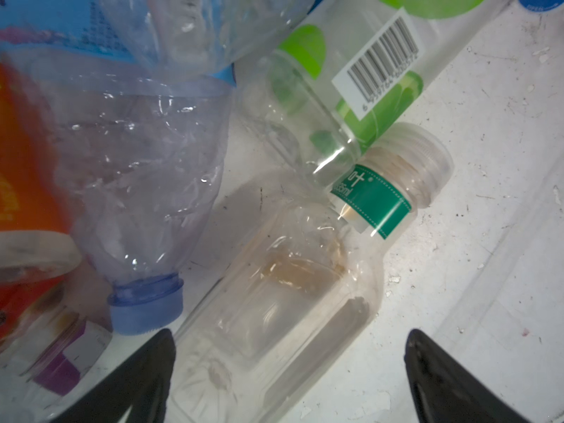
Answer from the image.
Point [538, 66] appears at a camera distance of 13.9 cm.
The actual distance between point [333, 373] and point [539, 135] is close to 19.5 cm.
Along the camera's viewing axis, point [539, 135] is 14.2 cm out.
Point [333, 373] lies at roughly 15.8 cm from the camera.
